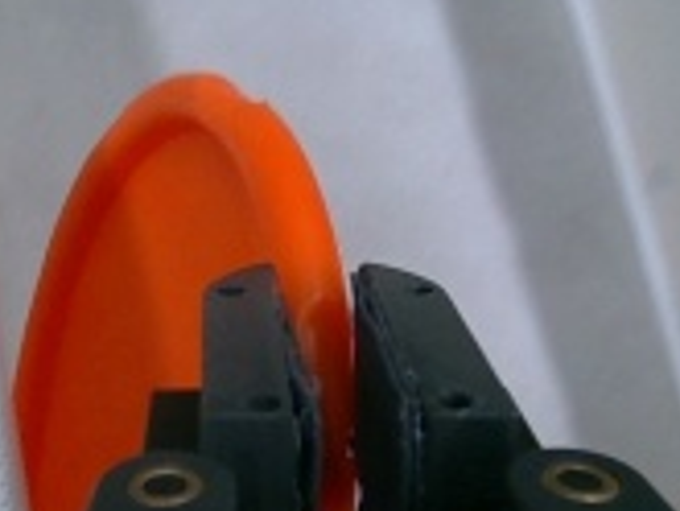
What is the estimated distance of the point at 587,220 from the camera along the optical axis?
0.371 metres

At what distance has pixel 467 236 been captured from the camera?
351 mm

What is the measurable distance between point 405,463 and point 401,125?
0.913 ft

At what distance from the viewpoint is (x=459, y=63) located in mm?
364

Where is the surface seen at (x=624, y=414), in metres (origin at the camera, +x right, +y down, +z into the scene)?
(0.109, 0.062, 0.360)

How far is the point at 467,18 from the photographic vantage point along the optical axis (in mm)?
369

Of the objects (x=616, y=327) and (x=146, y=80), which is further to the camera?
(x=616, y=327)

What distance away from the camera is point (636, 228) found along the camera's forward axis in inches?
14.84

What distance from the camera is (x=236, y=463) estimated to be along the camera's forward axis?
7.8 cm

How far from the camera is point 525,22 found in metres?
0.379

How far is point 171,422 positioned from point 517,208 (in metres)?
0.286

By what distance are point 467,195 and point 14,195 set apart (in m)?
0.170

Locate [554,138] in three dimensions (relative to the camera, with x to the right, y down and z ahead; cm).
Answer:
(8.5, -4.7, 37.3)

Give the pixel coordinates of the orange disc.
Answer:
[166,319]

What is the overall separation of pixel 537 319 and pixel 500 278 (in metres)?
0.022

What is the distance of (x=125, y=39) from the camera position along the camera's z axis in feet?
1.034
